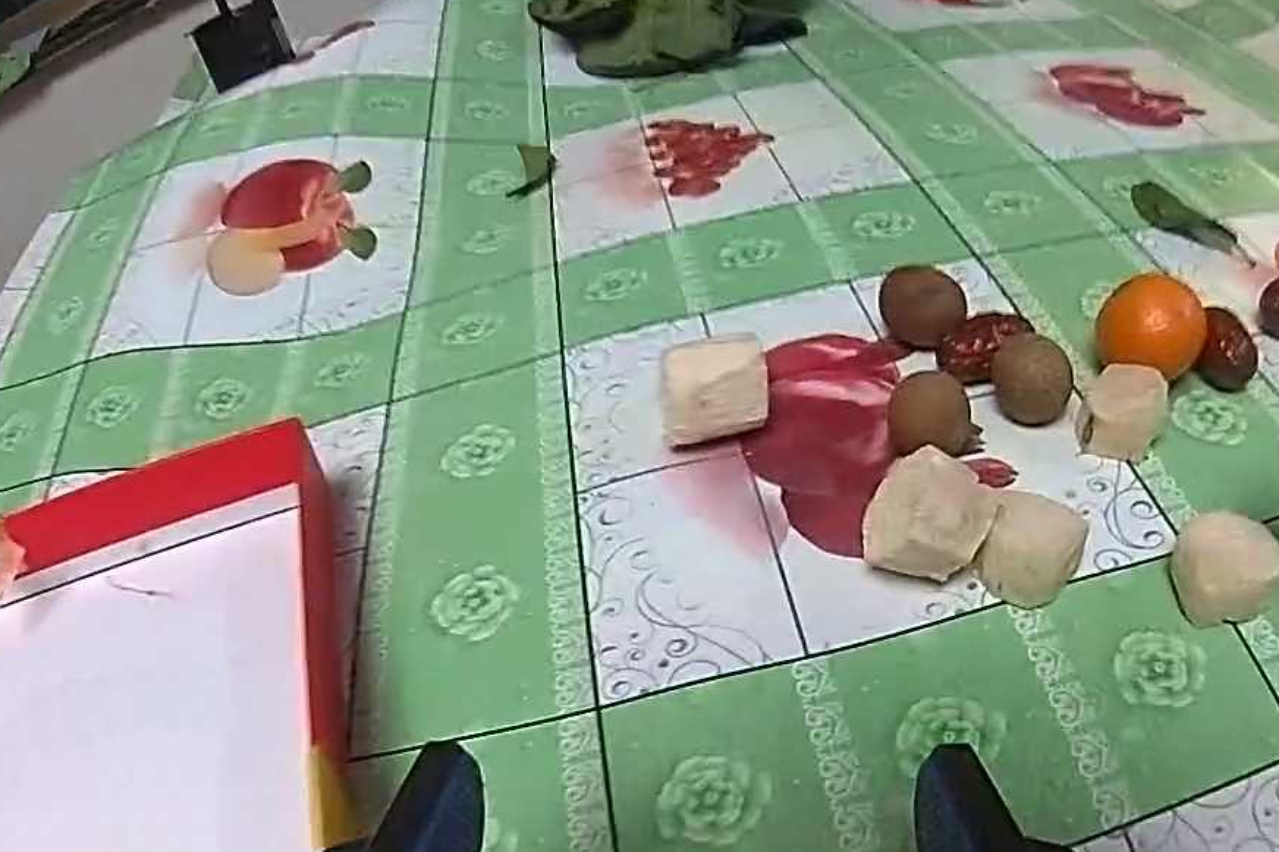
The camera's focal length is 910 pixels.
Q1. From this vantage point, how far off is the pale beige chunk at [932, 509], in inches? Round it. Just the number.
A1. 7

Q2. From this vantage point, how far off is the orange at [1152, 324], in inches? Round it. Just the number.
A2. 8

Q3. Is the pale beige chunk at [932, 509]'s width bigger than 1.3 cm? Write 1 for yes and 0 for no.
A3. 1

